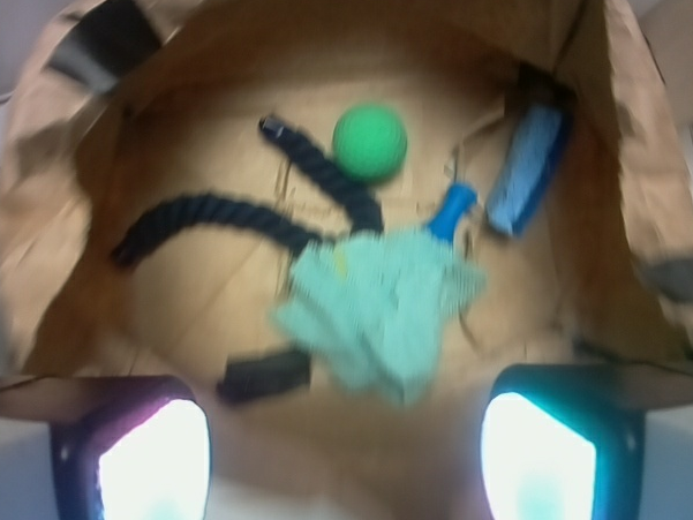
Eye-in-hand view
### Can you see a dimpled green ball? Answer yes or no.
Yes

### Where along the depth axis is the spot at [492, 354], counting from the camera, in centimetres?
About 22.2 cm from the camera.

